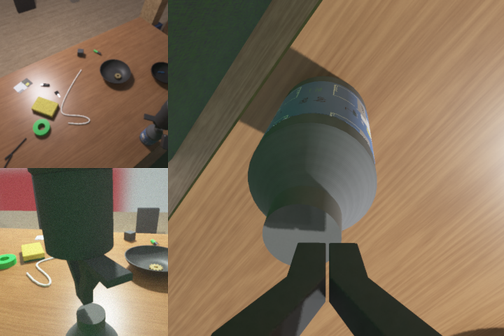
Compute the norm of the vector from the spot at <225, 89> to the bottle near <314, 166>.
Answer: 953 mm
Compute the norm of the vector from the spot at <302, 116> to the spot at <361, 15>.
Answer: 95 mm
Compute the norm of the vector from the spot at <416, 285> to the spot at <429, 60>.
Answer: 198 mm
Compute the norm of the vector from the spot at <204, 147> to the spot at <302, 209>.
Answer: 1061 mm
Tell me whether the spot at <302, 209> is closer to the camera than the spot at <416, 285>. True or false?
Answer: True
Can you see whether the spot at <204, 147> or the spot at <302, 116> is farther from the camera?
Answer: The spot at <204, 147>
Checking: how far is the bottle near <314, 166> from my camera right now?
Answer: 141 mm
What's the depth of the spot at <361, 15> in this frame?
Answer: 215 mm
